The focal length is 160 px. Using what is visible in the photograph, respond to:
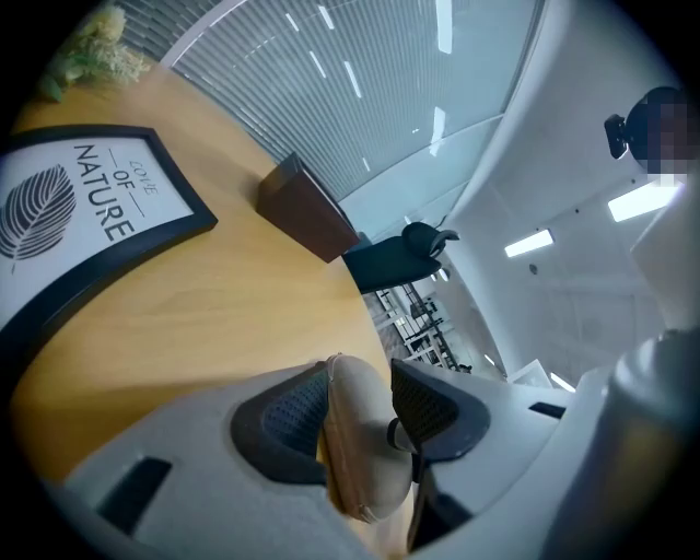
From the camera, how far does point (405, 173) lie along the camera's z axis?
1087 millimetres

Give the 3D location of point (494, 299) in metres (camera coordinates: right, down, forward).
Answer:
(3.306, 0.441, 3.199)

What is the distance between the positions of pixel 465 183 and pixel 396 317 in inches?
77.87

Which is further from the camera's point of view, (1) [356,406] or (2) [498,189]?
(2) [498,189]

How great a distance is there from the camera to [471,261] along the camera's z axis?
3.378 metres

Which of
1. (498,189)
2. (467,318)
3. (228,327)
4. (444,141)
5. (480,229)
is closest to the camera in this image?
(228,327)

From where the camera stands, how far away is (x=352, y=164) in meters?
0.802

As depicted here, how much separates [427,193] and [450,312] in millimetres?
3909

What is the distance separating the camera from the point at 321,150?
63.2cm

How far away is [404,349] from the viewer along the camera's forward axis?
366.9 centimetres

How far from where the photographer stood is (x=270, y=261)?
0.199 metres

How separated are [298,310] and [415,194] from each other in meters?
1.701

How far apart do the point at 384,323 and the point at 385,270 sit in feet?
3.820

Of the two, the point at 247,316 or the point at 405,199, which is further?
the point at 405,199

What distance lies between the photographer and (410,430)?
7.6 centimetres

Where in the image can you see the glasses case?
(356, 450)

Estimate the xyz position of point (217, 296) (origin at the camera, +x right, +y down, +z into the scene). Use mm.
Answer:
(-111, 13, 111)

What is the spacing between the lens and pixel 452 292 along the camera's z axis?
172.25 inches
